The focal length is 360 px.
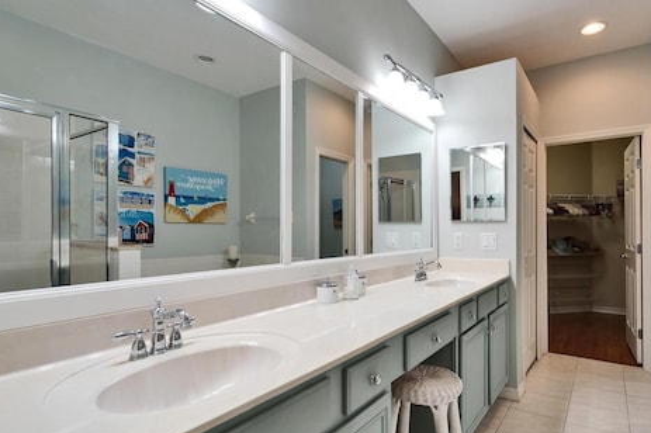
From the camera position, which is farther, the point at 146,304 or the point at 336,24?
the point at 336,24

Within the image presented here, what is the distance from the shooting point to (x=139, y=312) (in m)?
1.05

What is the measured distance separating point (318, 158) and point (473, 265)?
145cm

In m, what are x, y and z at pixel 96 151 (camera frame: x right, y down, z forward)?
(-0.60, -0.17, 1.06)

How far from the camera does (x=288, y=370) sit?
778 mm

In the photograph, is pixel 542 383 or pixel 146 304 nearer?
pixel 146 304

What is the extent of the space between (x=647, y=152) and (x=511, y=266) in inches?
63.0

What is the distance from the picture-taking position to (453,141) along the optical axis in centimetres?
263

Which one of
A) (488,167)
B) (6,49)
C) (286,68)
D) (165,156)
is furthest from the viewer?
(488,167)

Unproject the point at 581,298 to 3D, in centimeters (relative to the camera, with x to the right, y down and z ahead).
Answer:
(353, 113, 454)

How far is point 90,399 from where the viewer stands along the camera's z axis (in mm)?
718

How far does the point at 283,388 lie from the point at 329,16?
167 centimetres

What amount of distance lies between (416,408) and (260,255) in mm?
1064

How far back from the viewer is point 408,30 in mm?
2424

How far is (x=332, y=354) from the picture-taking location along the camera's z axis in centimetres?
86

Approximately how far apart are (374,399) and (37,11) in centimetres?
131

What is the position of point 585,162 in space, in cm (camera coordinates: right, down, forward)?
(369, -77, 475)

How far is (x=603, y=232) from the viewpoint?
14.9ft

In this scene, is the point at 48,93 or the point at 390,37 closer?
the point at 48,93

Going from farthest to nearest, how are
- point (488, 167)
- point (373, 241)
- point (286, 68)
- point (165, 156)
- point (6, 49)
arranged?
1. point (488, 167)
2. point (373, 241)
3. point (286, 68)
4. point (165, 156)
5. point (6, 49)

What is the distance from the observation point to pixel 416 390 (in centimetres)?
134

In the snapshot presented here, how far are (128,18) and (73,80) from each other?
256 millimetres

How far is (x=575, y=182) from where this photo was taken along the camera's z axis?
15.7 ft
